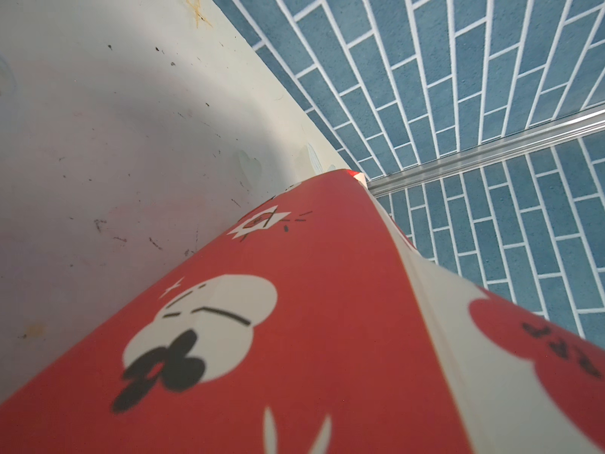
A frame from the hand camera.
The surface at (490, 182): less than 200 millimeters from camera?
No
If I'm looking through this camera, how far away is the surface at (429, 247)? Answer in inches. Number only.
22.6
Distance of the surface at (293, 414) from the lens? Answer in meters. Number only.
0.050
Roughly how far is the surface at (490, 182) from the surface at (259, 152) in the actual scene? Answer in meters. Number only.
0.527
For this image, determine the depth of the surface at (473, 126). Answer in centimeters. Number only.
49.2
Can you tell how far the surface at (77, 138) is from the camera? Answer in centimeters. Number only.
14.9
